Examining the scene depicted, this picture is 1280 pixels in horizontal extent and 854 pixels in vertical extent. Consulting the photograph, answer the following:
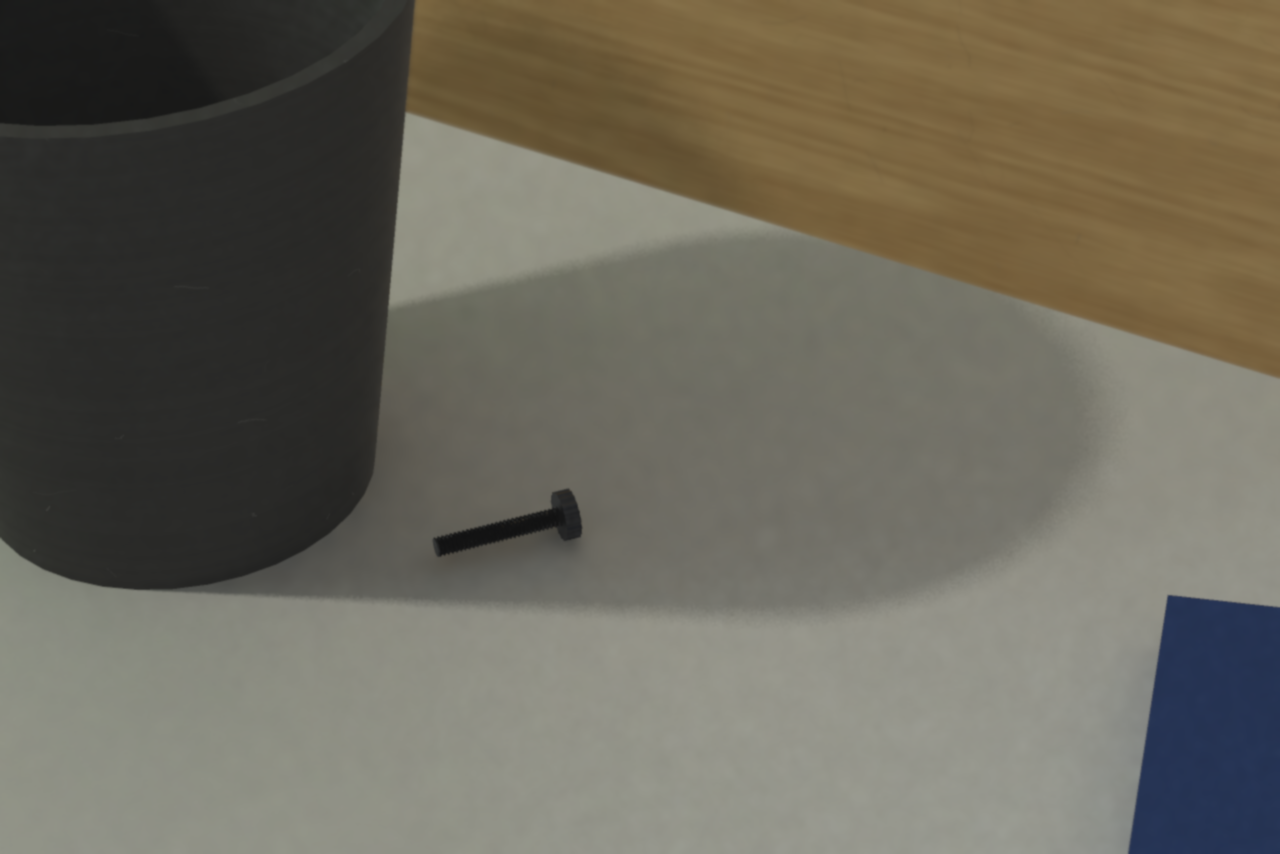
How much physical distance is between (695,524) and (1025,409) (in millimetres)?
56

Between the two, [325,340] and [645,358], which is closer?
[325,340]

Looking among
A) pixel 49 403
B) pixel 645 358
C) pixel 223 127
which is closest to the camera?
pixel 223 127

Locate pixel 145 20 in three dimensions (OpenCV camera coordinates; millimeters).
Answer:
(-72, -59, 483)

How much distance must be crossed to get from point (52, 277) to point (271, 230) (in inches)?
1.12

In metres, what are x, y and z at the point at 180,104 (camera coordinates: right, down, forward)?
(-0.068, -0.047, 0.489)

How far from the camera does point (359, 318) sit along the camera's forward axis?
454 mm

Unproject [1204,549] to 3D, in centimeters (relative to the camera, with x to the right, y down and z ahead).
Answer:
(7.9, 1.7, 46.4)

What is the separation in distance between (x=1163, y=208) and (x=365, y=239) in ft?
1.30

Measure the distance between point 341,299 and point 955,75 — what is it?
1.302ft

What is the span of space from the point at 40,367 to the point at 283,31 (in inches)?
2.75

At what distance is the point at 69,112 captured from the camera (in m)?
0.49

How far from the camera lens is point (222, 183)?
1.372 feet

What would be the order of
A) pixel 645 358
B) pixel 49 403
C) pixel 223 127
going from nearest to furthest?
pixel 223 127 → pixel 49 403 → pixel 645 358

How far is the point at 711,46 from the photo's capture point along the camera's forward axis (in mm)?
858

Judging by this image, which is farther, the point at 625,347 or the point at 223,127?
the point at 625,347

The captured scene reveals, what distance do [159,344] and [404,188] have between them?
0.12 meters

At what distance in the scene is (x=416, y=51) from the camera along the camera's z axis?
0.92m

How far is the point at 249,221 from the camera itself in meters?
0.42

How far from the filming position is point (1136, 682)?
44.1 cm

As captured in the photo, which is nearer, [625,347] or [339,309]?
[339,309]

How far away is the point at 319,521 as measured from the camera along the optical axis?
1.542 ft

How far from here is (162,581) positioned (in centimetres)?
46.3
